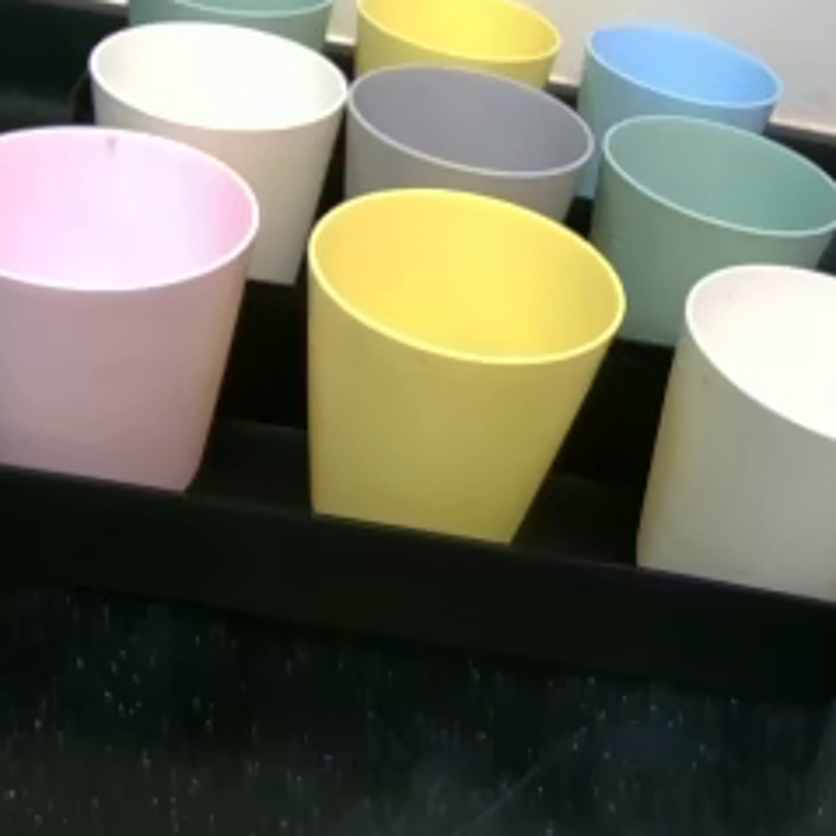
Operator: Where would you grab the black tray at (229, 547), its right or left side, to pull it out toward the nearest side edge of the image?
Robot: left
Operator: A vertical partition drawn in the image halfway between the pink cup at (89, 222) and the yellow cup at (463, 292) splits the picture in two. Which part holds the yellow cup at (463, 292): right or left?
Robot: right
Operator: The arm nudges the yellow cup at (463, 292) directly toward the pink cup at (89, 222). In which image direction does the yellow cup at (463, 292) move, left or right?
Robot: left
